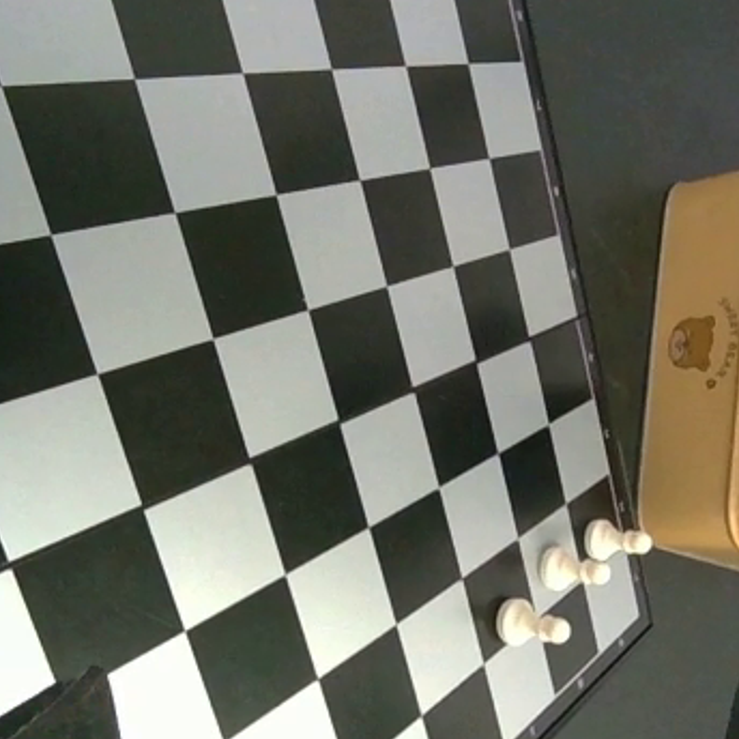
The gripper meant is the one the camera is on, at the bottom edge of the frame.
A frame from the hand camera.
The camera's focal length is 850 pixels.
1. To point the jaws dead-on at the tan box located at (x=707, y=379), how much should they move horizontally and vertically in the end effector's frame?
right by 12.1 cm and down by 6.4 cm
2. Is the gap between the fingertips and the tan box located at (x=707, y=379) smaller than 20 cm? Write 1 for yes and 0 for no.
0
